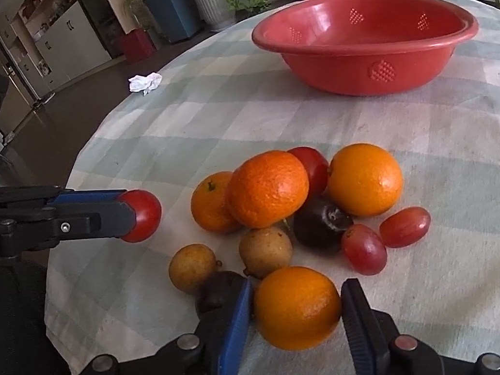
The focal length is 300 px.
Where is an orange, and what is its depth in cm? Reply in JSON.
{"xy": [295, 303], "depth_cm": 11.0}
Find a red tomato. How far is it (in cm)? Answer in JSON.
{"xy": [147, 209], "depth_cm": 15.4}
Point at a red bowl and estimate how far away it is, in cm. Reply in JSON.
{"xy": [373, 27], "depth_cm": 27.8}
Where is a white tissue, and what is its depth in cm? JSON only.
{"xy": [139, 84], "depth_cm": 34.0}
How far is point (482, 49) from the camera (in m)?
0.244
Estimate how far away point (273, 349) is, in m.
0.129
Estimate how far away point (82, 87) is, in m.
2.651
